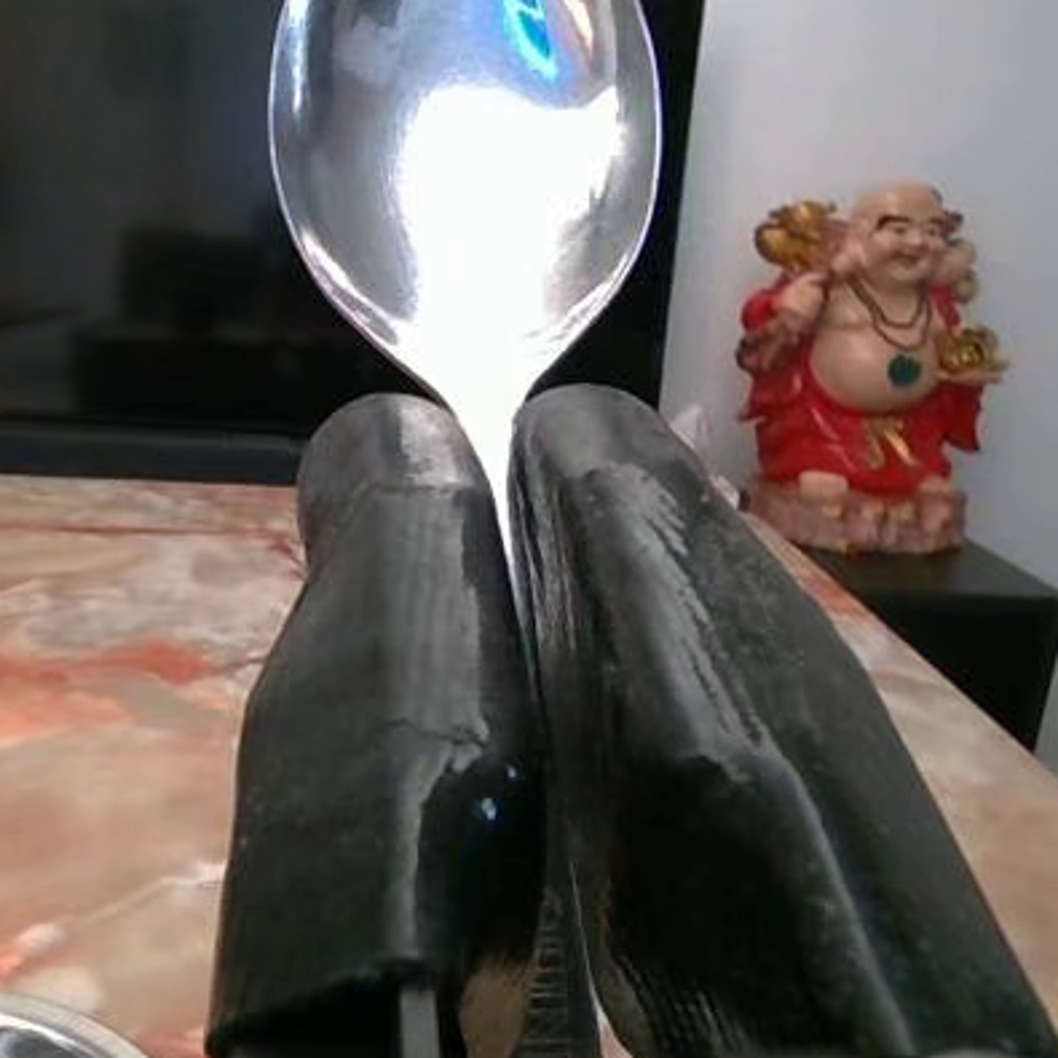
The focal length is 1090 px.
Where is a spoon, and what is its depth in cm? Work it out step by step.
Location: (462, 89)
Endpoints: (282, 202), (652, 202)
Apparent size = 652 - 282 = 370 px
True size ~ 3.8 cm
Depth = focal length * true size / apparent size = 1090 * 3.8 / 370 = 11.2 cm
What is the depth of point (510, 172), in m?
0.11
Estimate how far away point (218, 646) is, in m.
0.58
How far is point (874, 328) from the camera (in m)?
1.35
